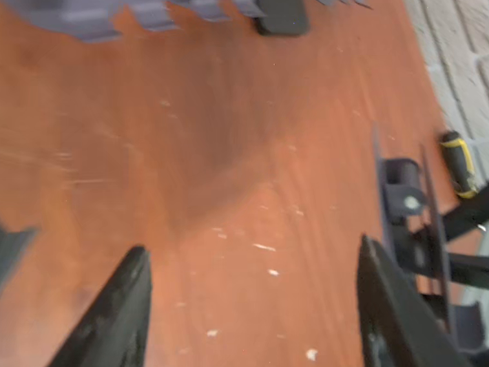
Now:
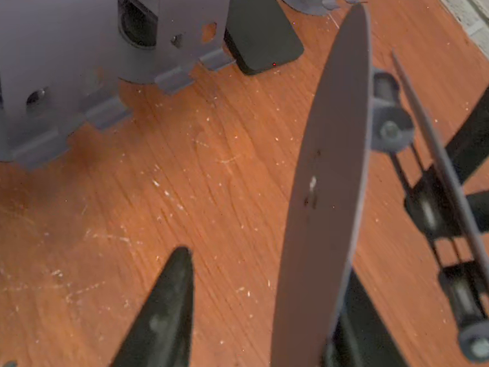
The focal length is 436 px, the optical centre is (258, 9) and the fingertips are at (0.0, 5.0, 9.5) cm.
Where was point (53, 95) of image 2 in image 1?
out of view
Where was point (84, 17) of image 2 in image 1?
out of view
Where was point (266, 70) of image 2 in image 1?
[274, 35]
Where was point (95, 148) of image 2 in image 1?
[118, 45]
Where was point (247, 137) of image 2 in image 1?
[247, 91]
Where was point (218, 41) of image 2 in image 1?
out of view
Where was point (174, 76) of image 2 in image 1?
[209, 6]
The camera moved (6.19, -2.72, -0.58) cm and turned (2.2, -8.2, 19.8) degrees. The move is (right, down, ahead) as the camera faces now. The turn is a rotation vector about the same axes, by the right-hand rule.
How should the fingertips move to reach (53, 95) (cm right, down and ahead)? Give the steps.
Same point in image 1: out of view, so can't triangulate
Estimated depth: about 20.1 cm
Right of the camera: about -9.5 cm
Down from the camera: about 3.7 cm
From the fingertips = (right, down, depth) - fingertips = (-9.5, 3.7, 20.1) - (0.0, 5.0, 9.5) = (-9.5, -1.3, 10.6) cm
Between the fingers? no
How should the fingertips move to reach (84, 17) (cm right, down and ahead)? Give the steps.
Same point in image 1: out of view, so can't triangulate
Estimated depth: about 20.1 cm
Right of the camera = (x - centre x) * depth / focal length = (84 - 258) * 20.1 / 436 = -8.0 cm
Down from the camera = (y - centre y) * depth / focal length = (17 - 9) * 20.1 / 436 = 0.4 cm
From the fingertips = (right, down, depth) - fingertips = (-8.0, 0.4, 20.1) - (0.0, 5.0, 9.5) = (-8.0, -4.6, 10.6) cm
Between the fingers? no
